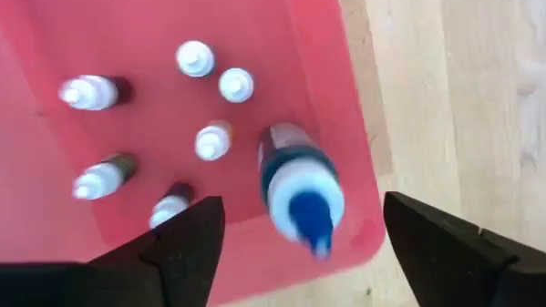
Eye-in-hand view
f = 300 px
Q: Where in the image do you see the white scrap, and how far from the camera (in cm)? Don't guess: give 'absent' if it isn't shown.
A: absent
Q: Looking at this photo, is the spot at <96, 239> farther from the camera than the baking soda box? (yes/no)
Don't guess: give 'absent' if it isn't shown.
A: absent
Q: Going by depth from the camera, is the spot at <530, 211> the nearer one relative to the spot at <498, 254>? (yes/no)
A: No
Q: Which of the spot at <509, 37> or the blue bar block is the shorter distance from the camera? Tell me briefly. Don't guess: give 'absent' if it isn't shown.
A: absent
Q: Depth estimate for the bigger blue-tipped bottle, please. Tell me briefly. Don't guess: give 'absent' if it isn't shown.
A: It's roughly 10.7 cm from the lens.
